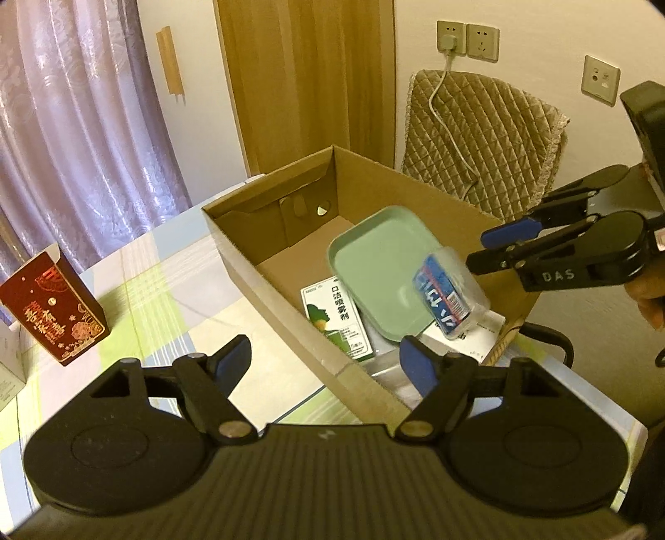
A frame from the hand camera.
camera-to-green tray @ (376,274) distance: 33.6 centimetres
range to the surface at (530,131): 51.5 centimetres
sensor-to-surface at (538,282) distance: 14.9 centimetres
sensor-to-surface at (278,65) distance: 54.6 centimetres
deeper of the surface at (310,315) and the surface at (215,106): the surface at (215,106)
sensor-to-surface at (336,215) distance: 51.8 centimetres
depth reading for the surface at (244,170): 66.8 centimetres
